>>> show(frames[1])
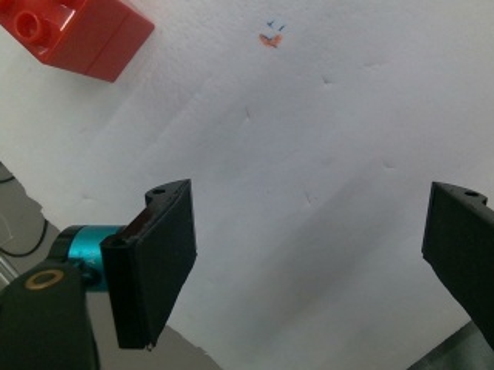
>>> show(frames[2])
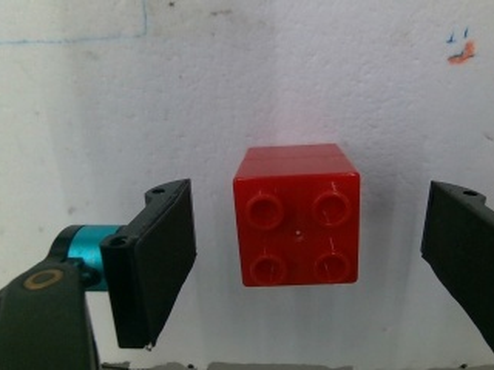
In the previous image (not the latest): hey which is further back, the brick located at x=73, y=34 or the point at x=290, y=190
point at x=290, y=190
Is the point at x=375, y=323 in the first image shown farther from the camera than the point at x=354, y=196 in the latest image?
yes
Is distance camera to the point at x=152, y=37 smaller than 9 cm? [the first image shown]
no
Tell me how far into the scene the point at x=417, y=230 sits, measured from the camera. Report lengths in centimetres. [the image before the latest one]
13.0
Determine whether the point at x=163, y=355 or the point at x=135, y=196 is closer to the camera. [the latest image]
point at x=135, y=196
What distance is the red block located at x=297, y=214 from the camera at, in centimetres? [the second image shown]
8.2
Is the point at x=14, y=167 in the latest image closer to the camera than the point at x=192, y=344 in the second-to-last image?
yes
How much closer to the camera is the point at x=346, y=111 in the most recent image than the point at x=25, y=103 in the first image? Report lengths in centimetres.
5.2
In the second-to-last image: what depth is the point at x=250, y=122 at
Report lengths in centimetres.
13.9
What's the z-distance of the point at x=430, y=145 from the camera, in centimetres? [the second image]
11.1
